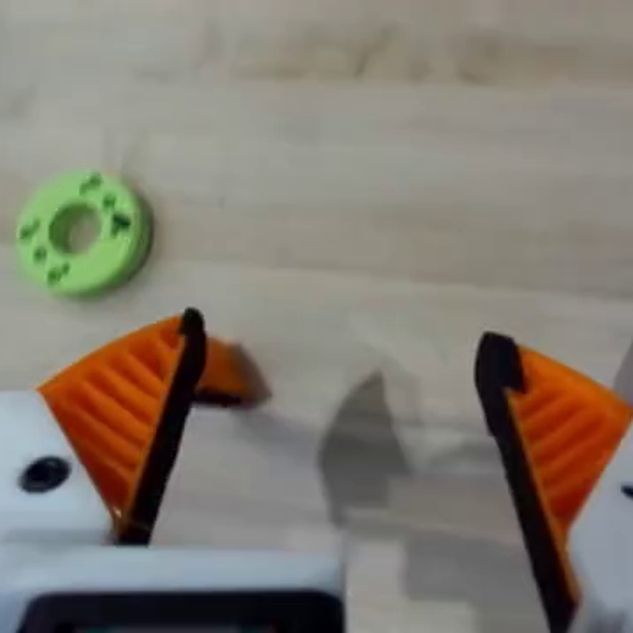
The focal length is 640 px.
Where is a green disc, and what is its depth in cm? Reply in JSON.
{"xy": [85, 204], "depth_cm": 42.6}
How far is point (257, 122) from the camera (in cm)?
43.6
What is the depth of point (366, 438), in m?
0.38
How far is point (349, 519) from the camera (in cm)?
37.1
